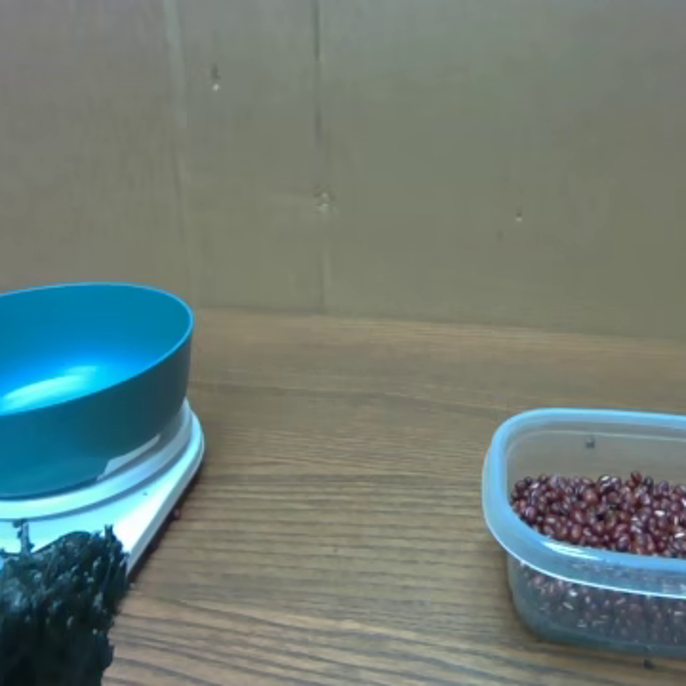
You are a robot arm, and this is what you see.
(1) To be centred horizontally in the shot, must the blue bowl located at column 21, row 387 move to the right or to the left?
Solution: Right
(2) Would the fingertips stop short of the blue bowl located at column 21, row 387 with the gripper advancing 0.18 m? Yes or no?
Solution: Yes
